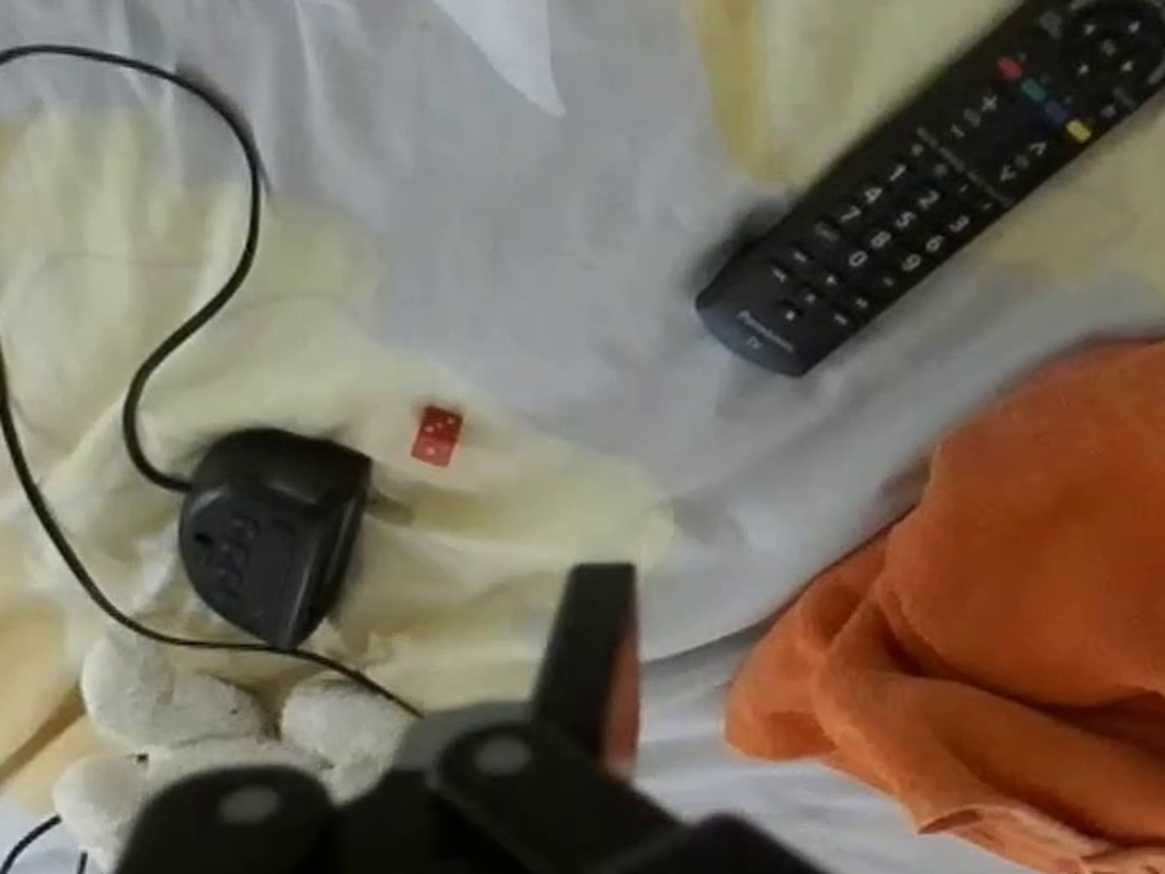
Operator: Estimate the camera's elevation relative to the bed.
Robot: ~440 millimeters
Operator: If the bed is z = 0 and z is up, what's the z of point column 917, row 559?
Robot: ~65 millimeters
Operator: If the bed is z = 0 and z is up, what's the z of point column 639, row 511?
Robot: ~0 millimeters
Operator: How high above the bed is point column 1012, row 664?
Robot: ~76 millimeters
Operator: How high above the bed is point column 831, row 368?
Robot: ~0 millimeters
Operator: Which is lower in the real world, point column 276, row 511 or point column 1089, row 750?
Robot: point column 276, row 511
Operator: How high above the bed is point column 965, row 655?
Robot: ~74 millimeters
